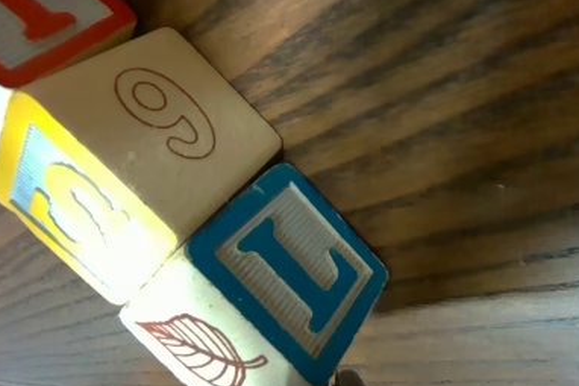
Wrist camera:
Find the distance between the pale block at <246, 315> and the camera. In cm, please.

7.4 cm.

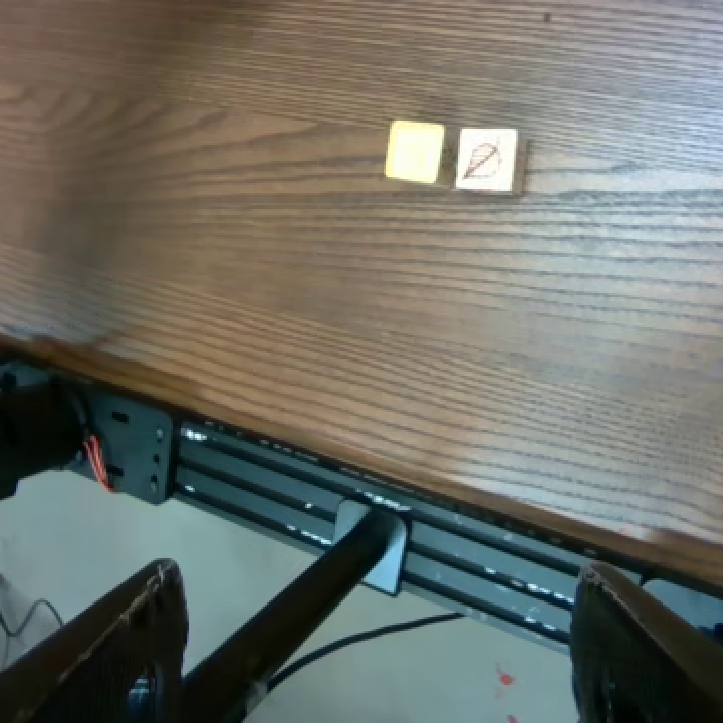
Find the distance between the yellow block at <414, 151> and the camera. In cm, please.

34.6 cm.

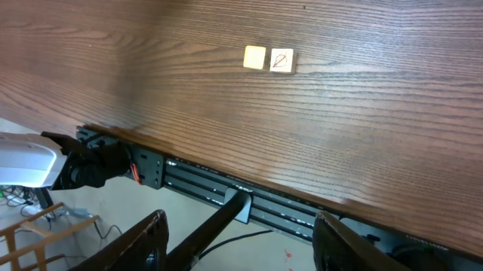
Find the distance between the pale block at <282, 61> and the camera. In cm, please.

33.1 cm.

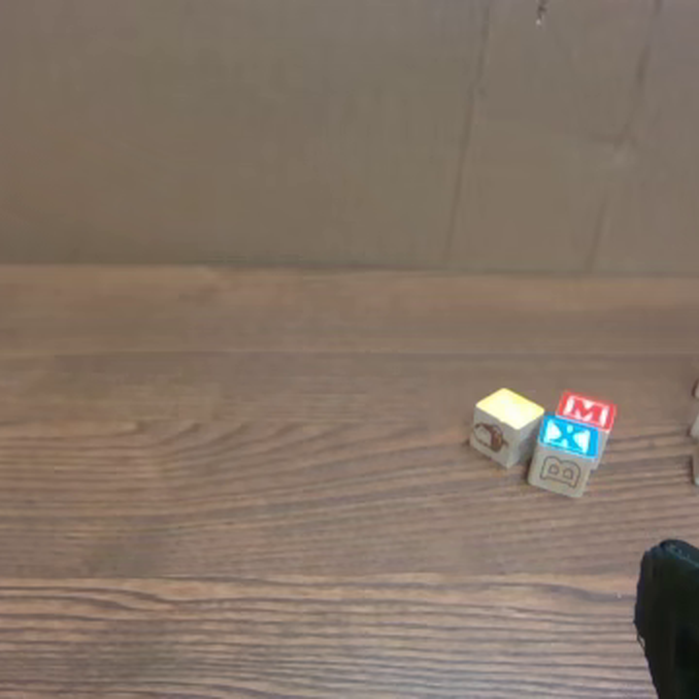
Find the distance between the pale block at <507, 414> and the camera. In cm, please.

36.3 cm.

